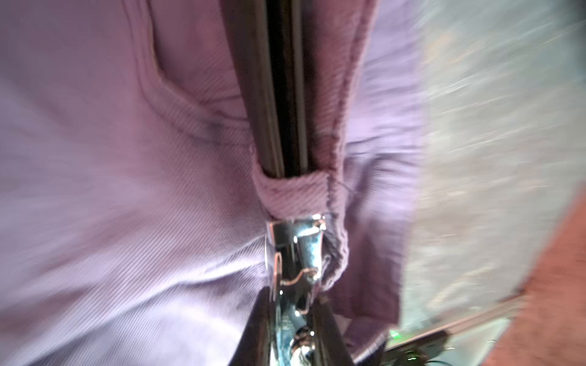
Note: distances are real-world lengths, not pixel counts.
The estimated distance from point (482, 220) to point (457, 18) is two hundred fifty millimetres.
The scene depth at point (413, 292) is three hundred eleven millimetres.
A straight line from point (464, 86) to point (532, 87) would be ninety-four millimetres long.
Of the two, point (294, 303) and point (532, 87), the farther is point (532, 87).
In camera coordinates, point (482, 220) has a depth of two hundred eighty-four millimetres.
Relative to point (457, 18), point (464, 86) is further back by twenty-seven millimetres.
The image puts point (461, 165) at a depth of two hundred twenty-eight millimetres.
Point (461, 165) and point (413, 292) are one hundred ninety-four millimetres apart.
